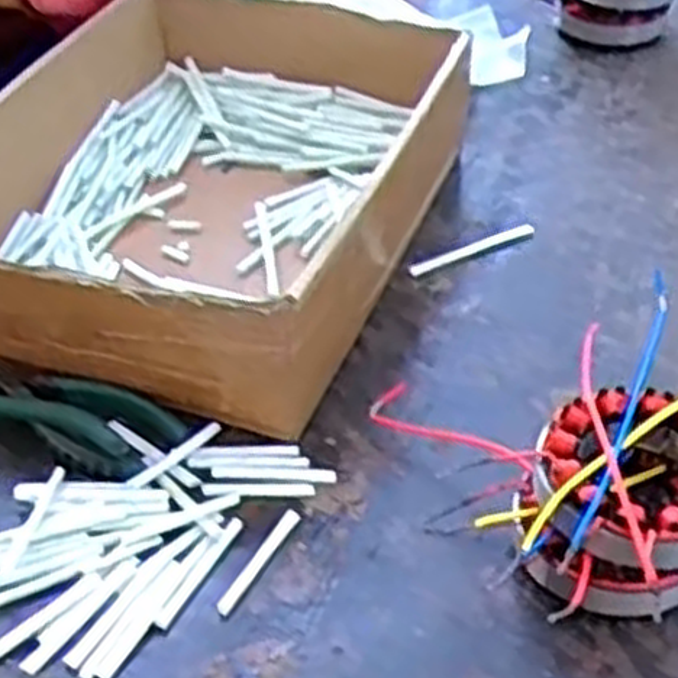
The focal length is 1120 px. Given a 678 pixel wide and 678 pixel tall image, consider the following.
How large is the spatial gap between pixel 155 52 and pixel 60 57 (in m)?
0.104

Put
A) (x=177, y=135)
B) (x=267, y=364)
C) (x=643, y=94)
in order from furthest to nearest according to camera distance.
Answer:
(x=643, y=94) → (x=177, y=135) → (x=267, y=364)

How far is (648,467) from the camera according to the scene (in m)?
0.510

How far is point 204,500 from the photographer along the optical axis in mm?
527

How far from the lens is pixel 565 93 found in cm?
83.7

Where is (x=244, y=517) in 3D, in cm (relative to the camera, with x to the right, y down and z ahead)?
(-4.5, 8.4, 52.4)

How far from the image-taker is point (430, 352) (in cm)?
62.1

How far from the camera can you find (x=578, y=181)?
74.3 cm

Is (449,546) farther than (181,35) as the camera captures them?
No

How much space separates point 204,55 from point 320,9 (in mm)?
100

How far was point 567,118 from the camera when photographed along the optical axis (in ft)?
2.641

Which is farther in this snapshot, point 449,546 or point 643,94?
point 643,94

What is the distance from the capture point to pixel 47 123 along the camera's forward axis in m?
0.698

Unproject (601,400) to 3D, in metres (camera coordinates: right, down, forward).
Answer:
(0.116, 0.027, 0.497)

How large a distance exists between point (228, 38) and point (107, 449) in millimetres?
387

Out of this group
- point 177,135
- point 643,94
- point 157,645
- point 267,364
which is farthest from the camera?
point 643,94

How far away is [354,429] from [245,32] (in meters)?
0.358

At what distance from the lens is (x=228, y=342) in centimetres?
53.9

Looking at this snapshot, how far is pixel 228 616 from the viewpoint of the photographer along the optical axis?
48.9cm

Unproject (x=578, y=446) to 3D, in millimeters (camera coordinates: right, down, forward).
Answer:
(102, 46, 476)

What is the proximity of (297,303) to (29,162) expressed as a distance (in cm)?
26.8

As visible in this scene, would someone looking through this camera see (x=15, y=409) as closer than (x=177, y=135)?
Yes

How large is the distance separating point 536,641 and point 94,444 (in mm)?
228
